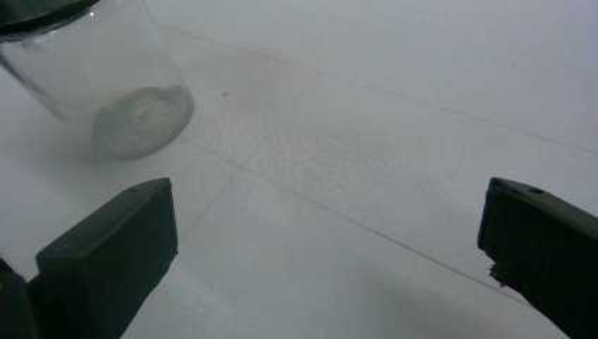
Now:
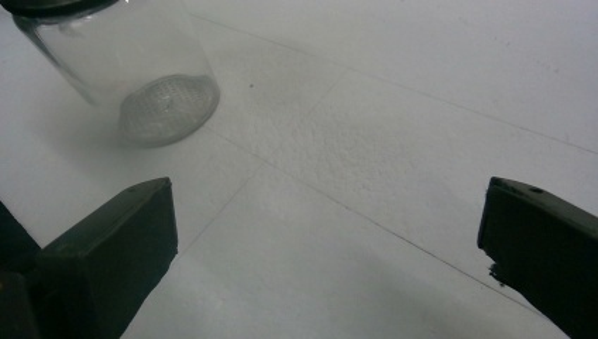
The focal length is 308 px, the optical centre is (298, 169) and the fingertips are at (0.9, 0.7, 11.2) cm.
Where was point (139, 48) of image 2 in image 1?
[108, 62]
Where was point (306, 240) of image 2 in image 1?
[284, 242]
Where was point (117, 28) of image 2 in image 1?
[83, 43]
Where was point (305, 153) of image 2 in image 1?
[280, 156]
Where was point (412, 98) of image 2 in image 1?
[381, 98]
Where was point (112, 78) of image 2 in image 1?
[82, 93]
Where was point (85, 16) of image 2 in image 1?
[49, 31]
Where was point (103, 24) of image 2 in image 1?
[69, 39]
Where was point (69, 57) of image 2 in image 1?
[35, 73]
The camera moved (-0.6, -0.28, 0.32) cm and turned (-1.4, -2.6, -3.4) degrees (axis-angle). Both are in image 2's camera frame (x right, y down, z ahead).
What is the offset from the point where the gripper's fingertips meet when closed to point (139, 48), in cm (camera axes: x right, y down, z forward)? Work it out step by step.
Match in image 1: (108, 62)
Lens distortion: small
Without the rotation = (108, 62) rotated by (1.4, 2.6, 3.4) degrees = (132, 46)
Disparity in x = 132 - 139 = -7 px, too small to triangulate
Depth by eye ≈ 15.3 cm
Right of the camera = (x - centre x) * depth / focal length = (139 - 298) * 15.3 / 308 = -7.9 cm
Down from the camera = (y - centre y) * depth / focal length = (48 - 169) * 15.3 / 308 = -6.0 cm
From the fingertips = (right, down, depth) - fingertips = (-7.9, -6.0, 15.3) - (0.9, 0.7, 11.2) = (-8.8, -6.7, 4.1) cm
Between the fingers? no
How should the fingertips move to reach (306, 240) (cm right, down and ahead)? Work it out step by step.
Match in image 1: (284, 242)
Lens distortion: small
Without the rotation = (284, 242) rotated by (1.4, 2.6, 3.4) degrees = (294, 233)
Disparity in x = 294 - 306 = -12 px
Pixels from centre = 294 - 298 = -4 px
Depth = (focal length * move right - pixels from centre * move ahead) / disparity = (308 * (-0.6) - (-4) * 0.32) / (-12) = (-184.8 - (-1.28)) / (-12) = -183.52 / (-12) = 15.3 cm
Right of the camera = (x - centre x) * depth / focal length = (306 - 298) * 15.3 / 308 = 0.4 cm
Down from the camera = (y - centre y) * depth / focal length = (240 - 169) * 15.3 / 308 = 3.5 cm
From the fingertips = (right, down, depth) - fingertips = (0.4, 3.5, 15.3) - (0.9, 0.7, 11.2) = (-0.5, 2.8, 4.1) cm
Between the fingers? no
